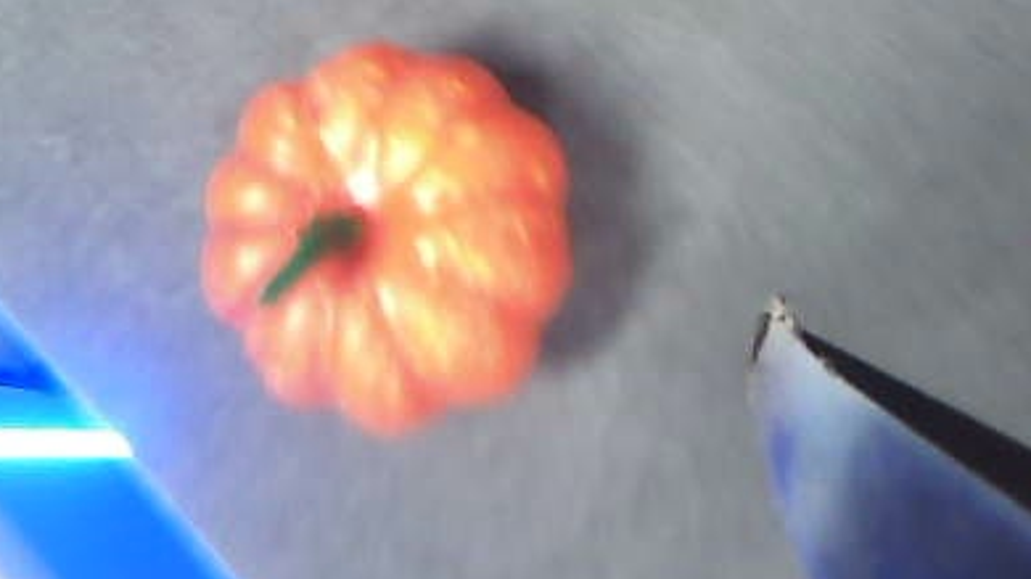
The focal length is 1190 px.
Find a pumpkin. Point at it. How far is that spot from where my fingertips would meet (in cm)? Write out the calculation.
Where the fingertips would meet: pixel (339, 345), depth ~ 13.4 cm
Pumpkin: pixel (387, 233), depth ~ 25.1 cm
Forward = object depth - fingertip depth = 25.1 - 13.4 = 11.7 cm
Right of the fingertips ~ 1.0 cm
Down from the fingertips ~ -0.1 cm
Distance = sqrt(forward**2 + right**2 + down**2) = sqrt(11.7**2 + 1.0**2 + (-0.1)**2) = 11.7 cm
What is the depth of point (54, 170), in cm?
32.5
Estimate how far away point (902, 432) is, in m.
0.101
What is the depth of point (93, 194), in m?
0.321
